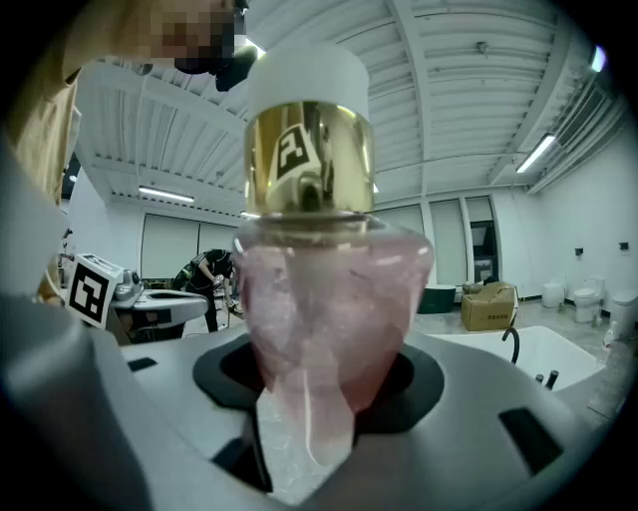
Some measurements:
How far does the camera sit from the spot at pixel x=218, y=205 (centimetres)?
It's roughly 389.1 cm from the lens.

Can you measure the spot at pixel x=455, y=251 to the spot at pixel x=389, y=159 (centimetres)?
About 258.6 cm apart.

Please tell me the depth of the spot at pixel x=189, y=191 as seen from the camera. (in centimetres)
About 271.8 cm from the camera.

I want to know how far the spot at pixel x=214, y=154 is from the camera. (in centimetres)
It's roughly 184.4 cm from the lens.

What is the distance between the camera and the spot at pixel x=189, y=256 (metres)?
Looks like 3.980 m.

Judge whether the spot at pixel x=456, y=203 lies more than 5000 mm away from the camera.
No.

